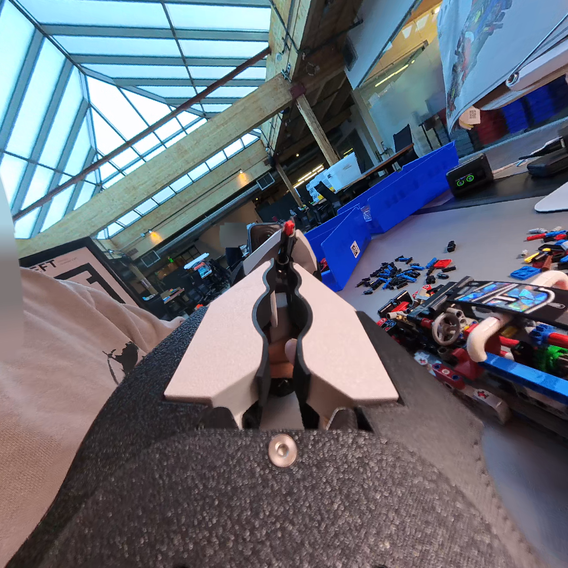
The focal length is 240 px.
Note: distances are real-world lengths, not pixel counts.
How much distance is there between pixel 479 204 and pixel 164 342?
57.2cm

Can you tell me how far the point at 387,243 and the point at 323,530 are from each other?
58.4cm

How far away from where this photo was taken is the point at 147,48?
14.558 feet

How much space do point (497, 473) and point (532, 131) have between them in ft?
16.63

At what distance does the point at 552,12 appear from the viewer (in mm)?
229

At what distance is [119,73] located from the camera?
475.5 cm

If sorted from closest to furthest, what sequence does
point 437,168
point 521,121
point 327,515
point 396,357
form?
1. point 327,515
2. point 396,357
3. point 437,168
4. point 521,121

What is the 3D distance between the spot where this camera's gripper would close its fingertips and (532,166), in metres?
0.53

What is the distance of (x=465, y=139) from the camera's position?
4212 mm

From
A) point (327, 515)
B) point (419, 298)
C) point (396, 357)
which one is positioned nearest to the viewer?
point (327, 515)

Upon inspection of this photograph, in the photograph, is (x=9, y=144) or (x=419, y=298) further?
(x=9, y=144)

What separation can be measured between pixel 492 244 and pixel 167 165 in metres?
5.70

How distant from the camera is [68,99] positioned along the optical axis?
4521mm

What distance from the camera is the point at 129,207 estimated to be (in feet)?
15.88

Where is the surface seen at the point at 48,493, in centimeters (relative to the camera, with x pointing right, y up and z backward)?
(-14.8, -13.2, -15.0)

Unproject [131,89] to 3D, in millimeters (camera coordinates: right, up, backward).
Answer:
(-3205, 4086, -4998)

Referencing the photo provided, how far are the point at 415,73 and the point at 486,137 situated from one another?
1.67 metres

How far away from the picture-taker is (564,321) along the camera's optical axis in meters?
0.11

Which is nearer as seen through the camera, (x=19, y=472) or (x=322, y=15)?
(x=19, y=472)

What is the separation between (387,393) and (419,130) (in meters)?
6.33

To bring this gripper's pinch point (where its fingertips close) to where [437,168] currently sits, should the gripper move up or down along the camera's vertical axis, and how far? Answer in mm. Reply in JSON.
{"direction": "up", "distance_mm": 288}

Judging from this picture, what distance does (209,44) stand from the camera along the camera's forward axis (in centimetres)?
464.1

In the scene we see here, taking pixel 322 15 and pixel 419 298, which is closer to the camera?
pixel 419 298

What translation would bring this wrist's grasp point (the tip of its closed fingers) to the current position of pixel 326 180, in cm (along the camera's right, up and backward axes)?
(84.8, 207.2, -464.2)

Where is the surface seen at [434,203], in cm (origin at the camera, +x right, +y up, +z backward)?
(38.0, 20.2, -60.2)

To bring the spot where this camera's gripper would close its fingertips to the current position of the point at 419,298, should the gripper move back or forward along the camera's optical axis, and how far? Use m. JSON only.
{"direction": "forward", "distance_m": 0.092}

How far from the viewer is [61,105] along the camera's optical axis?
449.1 cm
